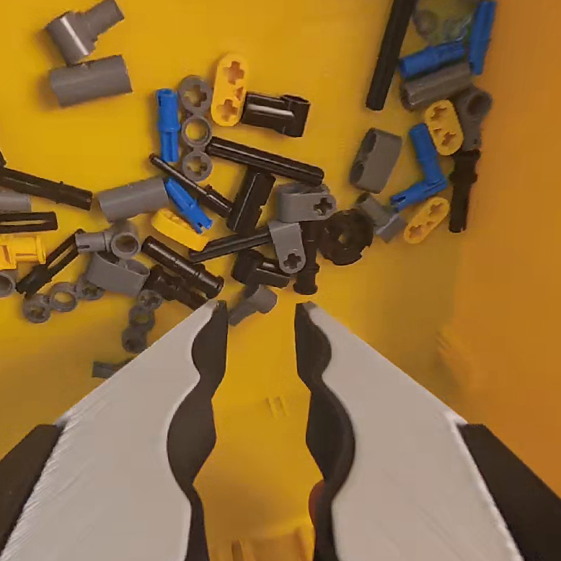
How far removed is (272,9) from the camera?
0.456 feet

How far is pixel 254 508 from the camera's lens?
165 millimetres

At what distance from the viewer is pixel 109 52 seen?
0.439 ft

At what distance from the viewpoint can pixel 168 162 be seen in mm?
144

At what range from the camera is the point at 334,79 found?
15.0 cm
